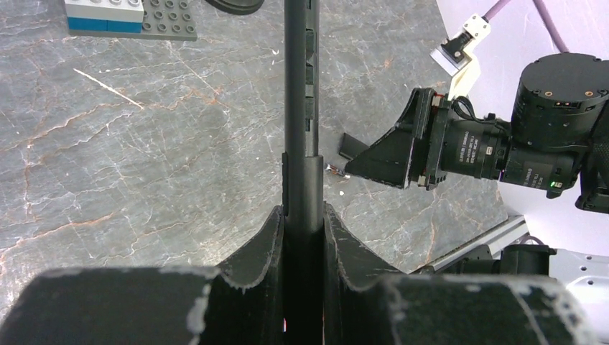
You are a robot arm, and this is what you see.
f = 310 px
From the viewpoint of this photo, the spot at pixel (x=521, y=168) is 27.7 cm away.
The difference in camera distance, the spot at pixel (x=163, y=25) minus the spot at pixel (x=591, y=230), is -28.8 cm.
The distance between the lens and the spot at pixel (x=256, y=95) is 41.3 cm.
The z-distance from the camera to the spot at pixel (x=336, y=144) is 47.1 cm.
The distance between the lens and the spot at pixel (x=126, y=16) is 30.8 cm.
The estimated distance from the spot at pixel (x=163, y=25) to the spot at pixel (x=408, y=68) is 46.0 cm.
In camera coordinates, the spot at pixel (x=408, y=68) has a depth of 62.4 cm.
